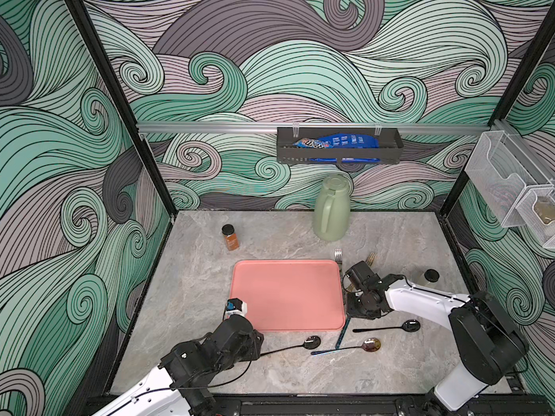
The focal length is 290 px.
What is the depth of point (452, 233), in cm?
123.5
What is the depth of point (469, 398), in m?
0.57
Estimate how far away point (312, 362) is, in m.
0.84
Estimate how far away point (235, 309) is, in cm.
69.5
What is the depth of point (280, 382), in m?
0.81
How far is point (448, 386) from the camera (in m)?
0.60
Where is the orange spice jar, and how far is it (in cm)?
(232, 241), 106.3 cm
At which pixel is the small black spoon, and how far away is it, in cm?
(410, 326), 87.3 cm
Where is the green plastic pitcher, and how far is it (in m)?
(332, 210), 0.977 m
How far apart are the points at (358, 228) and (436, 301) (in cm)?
65.6
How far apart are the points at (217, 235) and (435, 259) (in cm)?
85.1
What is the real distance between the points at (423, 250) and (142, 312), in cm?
103.0
